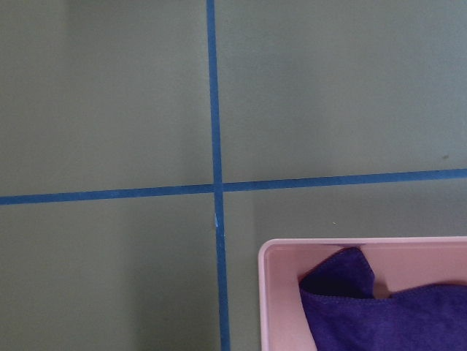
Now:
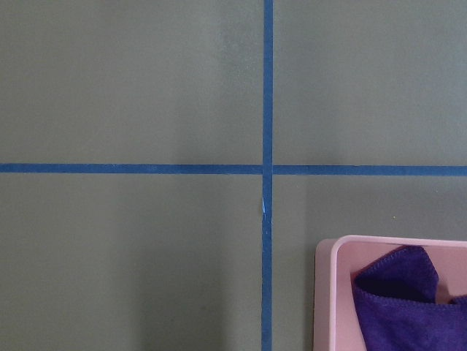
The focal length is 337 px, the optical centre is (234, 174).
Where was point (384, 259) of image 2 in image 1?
[326, 262]
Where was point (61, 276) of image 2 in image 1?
[35, 297]
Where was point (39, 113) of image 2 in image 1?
[12, 151]
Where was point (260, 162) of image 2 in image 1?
[212, 182]
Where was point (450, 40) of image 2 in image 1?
[373, 63]
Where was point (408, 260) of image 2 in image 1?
[347, 261]
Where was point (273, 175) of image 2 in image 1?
[224, 192]
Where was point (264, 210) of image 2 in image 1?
[217, 225]
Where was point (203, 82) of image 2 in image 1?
[157, 113]
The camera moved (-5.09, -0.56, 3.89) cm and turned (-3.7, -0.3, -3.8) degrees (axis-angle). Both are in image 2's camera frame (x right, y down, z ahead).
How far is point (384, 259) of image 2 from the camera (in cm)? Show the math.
In image 1: (326, 262)
Lens distortion: small
Without the rotation = (326, 262) rotated by (3.7, 0.3, 3.8) degrees = (321, 245)
Shift in x = 321 - 384 = -63 px
Pixels from centre = 321 - 234 = 87 px
Depth = (focal length · move right - pixels from centre · move ahead) / shift = (337 · (-5.09) - 87 · 3.89) / (-63) = (-1715.33 - 338.43) / (-63) = -2053.76 / (-63) = 32.6 cm
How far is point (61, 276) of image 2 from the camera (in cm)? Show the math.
In image 1: (35, 297)
Lens distortion: small
Without the rotation = (35, 297) rotated by (3.7, 0.3, 3.8) degrees = (34, 260)
Shift in x = 34 - 61 = -27 px
Pixels from centre = 34 - 234 = -200 px
Depth = (focal length · move right - pixels from centre · move ahead) / shift = (337 · (-5.09) - (-200) · 3.89) / (-27) = (-1715.33 - (-778)) / (-27) = -937.33 / (-27) = 34.7 cm
